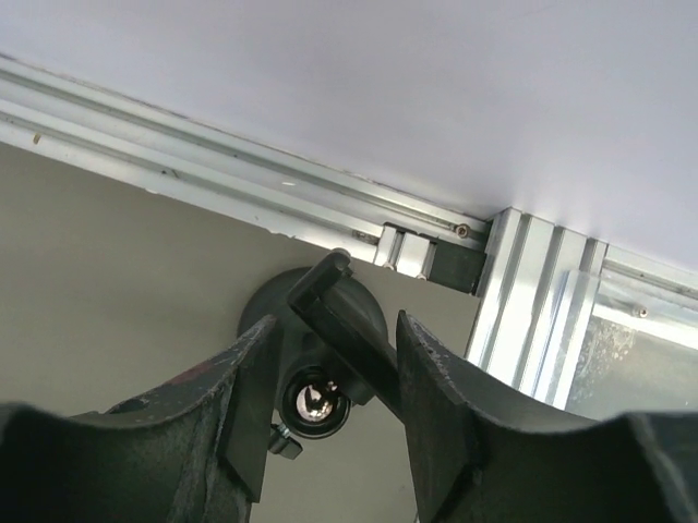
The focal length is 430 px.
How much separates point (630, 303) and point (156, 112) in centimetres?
42.8

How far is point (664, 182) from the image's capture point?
0.239 metres

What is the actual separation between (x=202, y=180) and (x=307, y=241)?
9.8 centimetres

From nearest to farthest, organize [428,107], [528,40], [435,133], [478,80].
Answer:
[528,40], [478,80], [428,107], [435,133]

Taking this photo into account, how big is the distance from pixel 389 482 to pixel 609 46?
0.310 m

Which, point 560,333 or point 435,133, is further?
point 560,333

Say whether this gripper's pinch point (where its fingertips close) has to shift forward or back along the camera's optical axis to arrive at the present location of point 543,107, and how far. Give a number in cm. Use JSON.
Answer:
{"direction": "forward", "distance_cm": 5.5}

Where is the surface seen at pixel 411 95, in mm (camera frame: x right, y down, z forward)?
(33, -91, 227)

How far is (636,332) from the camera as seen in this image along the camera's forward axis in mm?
352

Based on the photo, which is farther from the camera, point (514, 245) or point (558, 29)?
point (514, 245)

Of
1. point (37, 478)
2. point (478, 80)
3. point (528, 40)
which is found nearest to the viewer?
point (37, 478)

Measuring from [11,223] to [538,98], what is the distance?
14.32 inches

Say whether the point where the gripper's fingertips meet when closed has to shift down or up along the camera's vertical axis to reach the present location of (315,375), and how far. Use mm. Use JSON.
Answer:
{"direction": "down", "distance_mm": 19}

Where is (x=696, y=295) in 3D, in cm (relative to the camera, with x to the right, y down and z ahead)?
(29.5, 2.6, 35.8)

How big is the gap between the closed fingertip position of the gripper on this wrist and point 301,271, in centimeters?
18.1

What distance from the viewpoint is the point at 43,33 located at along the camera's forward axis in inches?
11.07

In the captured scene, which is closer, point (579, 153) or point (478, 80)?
point (478, 80)

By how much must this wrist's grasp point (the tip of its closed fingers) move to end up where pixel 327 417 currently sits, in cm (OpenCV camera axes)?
(-0.4, 3.5, 0.6)

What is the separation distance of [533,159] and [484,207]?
0.106 metres

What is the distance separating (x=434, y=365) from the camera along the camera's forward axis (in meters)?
0.097

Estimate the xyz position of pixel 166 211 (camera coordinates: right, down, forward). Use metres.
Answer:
(-0.140, -0.041, 0.327)

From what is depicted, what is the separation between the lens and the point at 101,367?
315 millimetres

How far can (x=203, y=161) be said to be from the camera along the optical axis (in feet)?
1.154

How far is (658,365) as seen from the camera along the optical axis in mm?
353

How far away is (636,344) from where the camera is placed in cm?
35.2

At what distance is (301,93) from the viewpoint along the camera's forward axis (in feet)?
0.855

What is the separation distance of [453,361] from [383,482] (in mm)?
270
